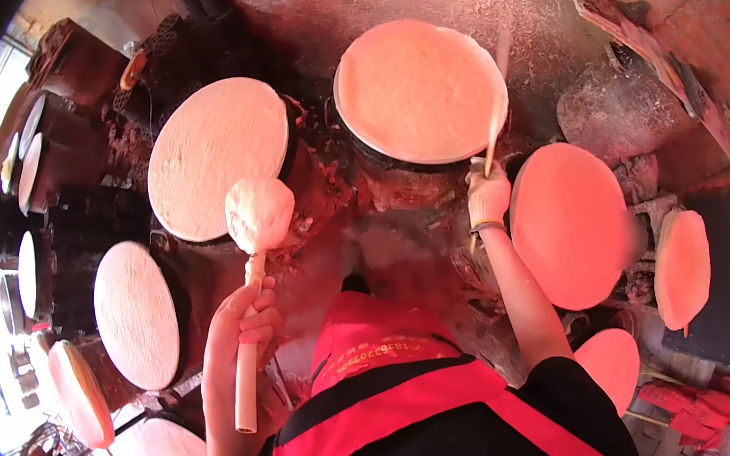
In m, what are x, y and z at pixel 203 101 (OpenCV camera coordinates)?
(-0.386, -0.303, 0.561)

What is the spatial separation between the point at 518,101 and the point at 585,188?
90.7 centimetres

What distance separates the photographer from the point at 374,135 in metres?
0.54

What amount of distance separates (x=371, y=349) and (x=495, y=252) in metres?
0.25

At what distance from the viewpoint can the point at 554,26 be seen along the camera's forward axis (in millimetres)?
673

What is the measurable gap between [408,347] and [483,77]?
0.57 meters

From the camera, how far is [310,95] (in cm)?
145.4

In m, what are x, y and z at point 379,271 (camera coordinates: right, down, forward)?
(0.065, 0.202, 1.324)

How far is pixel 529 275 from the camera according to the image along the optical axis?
386 mm

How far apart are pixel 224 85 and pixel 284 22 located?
0.79 metres

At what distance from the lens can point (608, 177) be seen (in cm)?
50.9

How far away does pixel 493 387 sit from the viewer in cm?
21.6

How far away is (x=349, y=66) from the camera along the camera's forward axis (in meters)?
0.56

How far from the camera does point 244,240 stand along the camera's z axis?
0.38 metres

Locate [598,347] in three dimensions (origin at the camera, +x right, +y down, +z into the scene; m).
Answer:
(0.530, 0.267, 0.457)

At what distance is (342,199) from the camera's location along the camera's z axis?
1.04 metres
